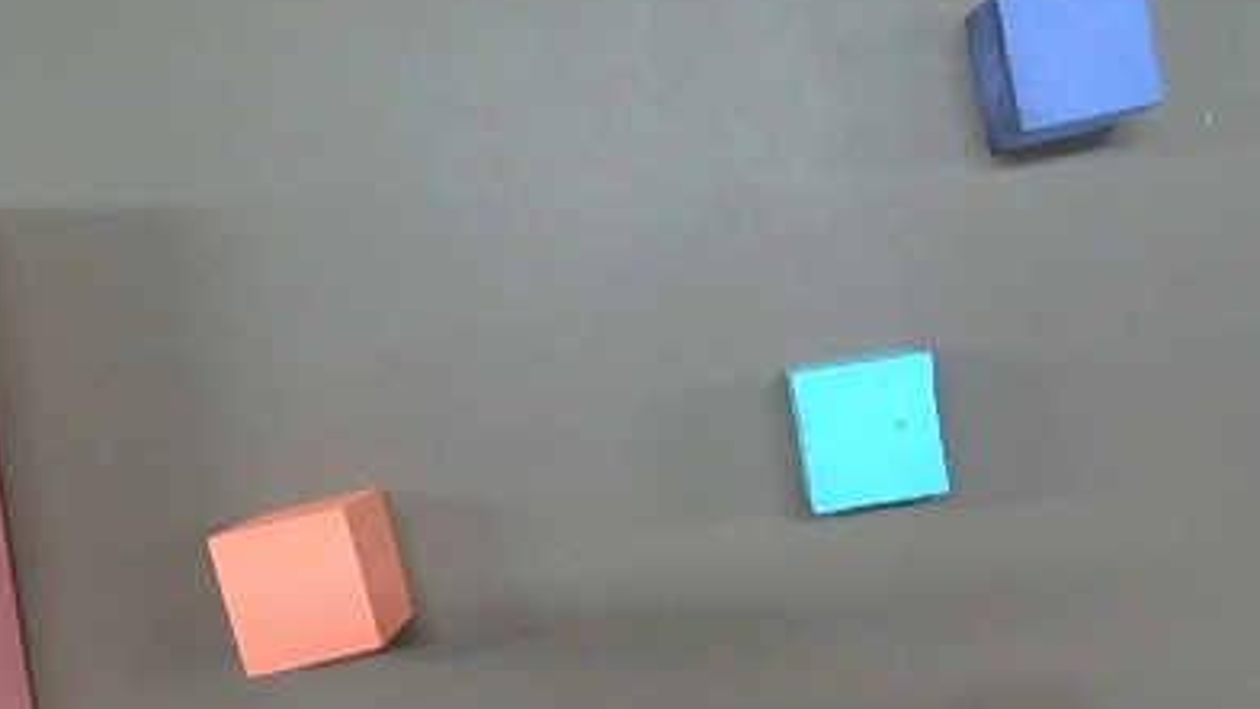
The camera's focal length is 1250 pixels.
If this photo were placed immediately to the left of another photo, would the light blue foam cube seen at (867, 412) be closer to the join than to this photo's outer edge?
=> Yes
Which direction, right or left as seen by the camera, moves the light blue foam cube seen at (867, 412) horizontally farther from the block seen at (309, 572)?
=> Right
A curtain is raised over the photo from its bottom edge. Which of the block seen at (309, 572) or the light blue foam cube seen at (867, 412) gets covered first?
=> The block
